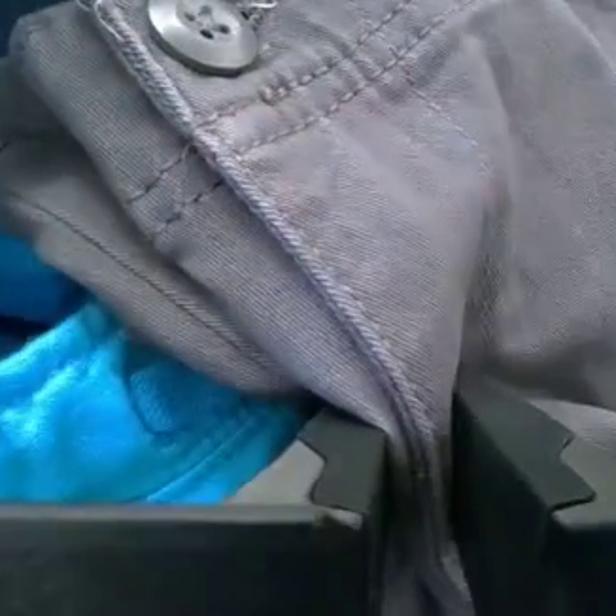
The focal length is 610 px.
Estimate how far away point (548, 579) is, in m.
0.062
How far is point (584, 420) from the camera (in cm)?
12.4
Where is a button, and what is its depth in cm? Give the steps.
Pixel: (203, 31)
Edge pixels: (149, 2), (253, 60)
Span in pixels = √((253 - 149)² + (60 - 2)²) = 119 px
True span ≈ 1.7 cm
Distance = focal length × true span / span in pixels = 610 × 1.7 / 119 = 8.7 cm
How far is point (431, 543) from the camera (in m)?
0.084
